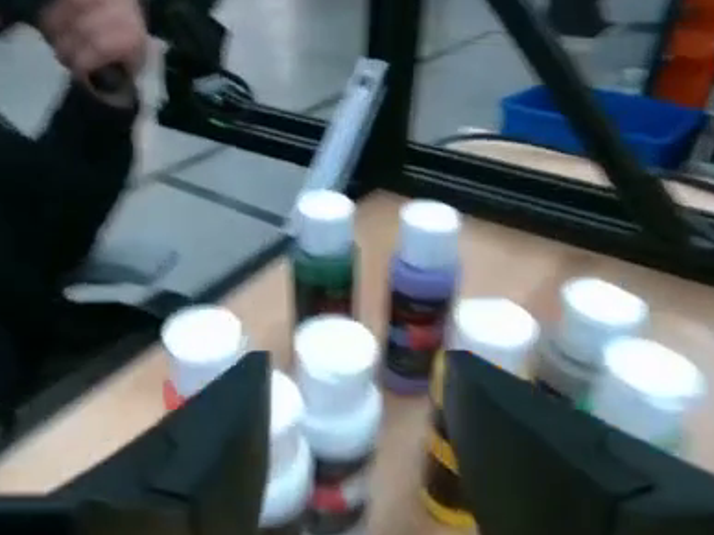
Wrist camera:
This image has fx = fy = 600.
(1) I need to know: is pixel (655, 534) over 10 cm from the camera?
a: Yes b: No
Solution: b: No
(2) Need depth of pixel (61, 6) from the camera.
a: 17.5 cm b: 35.5 cm
Solution: b: 35.5 cm
(3) Okay, pixel (214, 462) versus pixel (416, 510): which one's closer to the camera?
a: pixel (416, 510) b: pixel (214, 462)
Solution: b: pixel (214, 462)
(4) For this image, determine the depth of pixel (364, 462).
a: 13.5 cm b: 21.5 cm
Solution: b: 21.5 cm
(5) distance from camera to pixel (615, 48)?
a: 36.8 cm b: 67.7 cm c: 229.8 cm d: 124.8 cm
Solution: c: 229.8 cm
(6) I'd like the distance from the camera to pixel (475, 336).
a: 46.1 cm b: 21.1 cm c: 4.4 cm d: 9.7 cm
Solution: b: 21.1 cm
